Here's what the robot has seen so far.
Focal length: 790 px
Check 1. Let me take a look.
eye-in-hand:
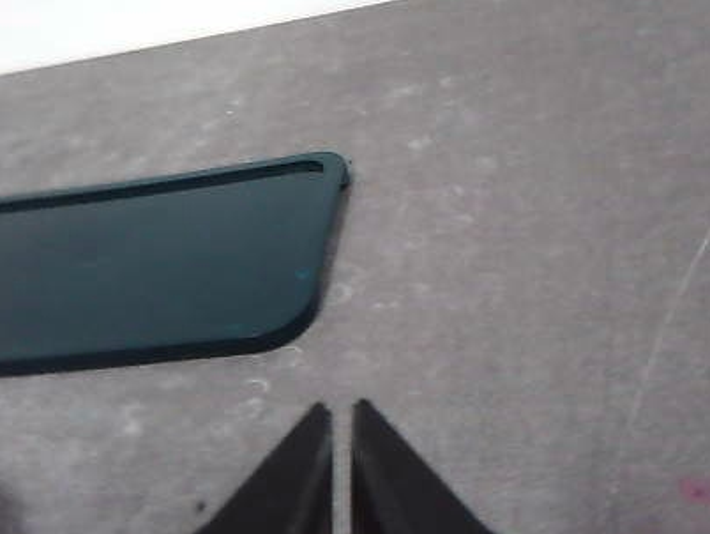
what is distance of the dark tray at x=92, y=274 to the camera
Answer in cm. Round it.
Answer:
41
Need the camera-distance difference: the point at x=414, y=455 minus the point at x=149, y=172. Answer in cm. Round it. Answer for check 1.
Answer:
-40
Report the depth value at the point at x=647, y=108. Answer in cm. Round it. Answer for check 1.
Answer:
43
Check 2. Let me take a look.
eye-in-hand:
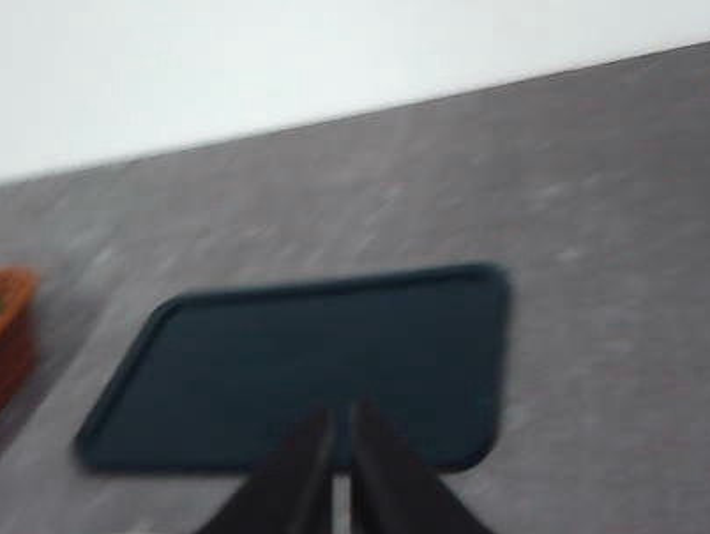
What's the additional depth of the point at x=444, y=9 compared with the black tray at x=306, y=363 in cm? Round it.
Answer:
20
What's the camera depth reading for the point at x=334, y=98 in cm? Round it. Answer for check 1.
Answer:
54
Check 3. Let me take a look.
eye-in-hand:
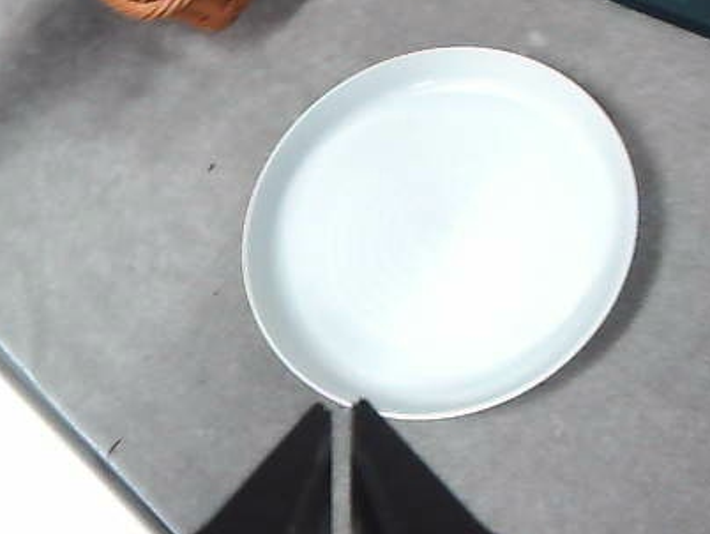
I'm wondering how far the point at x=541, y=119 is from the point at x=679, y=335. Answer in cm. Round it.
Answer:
12
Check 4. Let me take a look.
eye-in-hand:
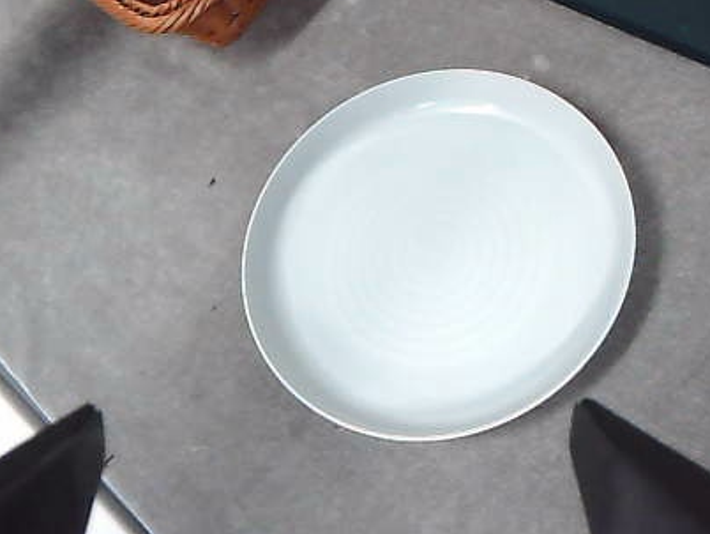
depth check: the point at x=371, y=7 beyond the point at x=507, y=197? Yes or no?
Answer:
Yes.
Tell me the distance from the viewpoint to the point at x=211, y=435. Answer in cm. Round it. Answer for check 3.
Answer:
39
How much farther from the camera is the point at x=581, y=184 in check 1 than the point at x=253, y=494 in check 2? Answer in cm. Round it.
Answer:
29
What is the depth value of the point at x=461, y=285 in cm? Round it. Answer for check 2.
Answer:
51
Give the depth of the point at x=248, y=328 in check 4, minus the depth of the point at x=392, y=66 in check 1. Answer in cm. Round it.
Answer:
-15
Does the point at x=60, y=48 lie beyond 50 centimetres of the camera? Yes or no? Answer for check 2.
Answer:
Yes.
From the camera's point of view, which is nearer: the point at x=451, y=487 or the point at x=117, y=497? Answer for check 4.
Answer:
point at x=451, y=487
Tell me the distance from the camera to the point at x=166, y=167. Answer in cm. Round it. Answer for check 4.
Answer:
47
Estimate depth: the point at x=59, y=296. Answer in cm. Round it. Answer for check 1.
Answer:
40
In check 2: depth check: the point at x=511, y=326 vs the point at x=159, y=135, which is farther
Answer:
point at x=159, y=135
